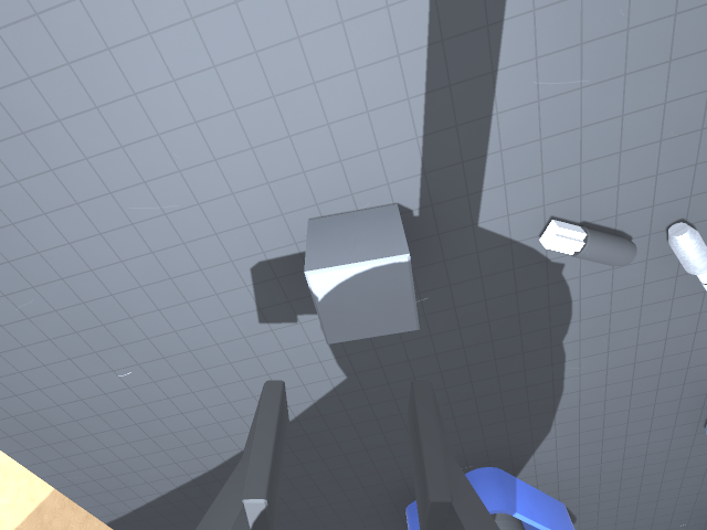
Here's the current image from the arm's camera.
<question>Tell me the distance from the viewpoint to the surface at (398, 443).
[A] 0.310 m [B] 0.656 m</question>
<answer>A</answer>
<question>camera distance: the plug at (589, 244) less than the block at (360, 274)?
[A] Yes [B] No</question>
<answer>B</answer>
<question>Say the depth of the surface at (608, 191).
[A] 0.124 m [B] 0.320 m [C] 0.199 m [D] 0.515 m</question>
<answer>C</answer>
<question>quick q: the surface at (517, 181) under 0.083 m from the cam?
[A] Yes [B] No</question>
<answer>B</answer>
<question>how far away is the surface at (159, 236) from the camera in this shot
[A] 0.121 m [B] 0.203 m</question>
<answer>B</answer>
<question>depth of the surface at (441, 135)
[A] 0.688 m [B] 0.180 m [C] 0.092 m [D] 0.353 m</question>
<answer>B</answer>
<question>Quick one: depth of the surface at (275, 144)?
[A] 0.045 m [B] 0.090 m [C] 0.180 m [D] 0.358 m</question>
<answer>C</answer>
